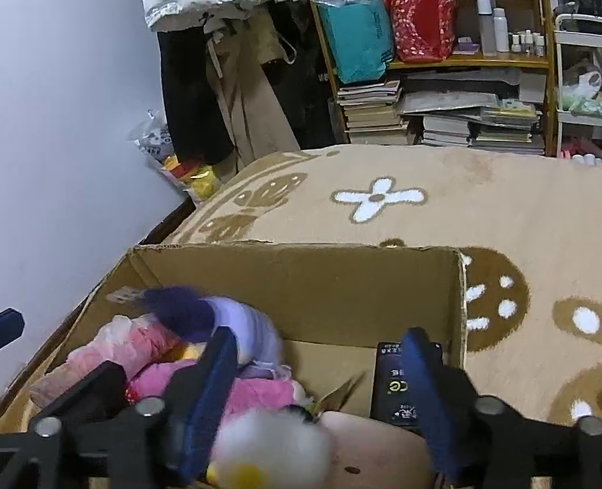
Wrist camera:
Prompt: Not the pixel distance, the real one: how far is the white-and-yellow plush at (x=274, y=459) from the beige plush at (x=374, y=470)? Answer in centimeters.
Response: Roughly 5.4 cm.

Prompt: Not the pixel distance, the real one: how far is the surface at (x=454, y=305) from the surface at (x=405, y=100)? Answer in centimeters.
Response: Roughly 101.4 cm.

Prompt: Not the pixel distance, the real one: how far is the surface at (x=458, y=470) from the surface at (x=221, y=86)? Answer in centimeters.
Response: Roughly 113.4 cm.

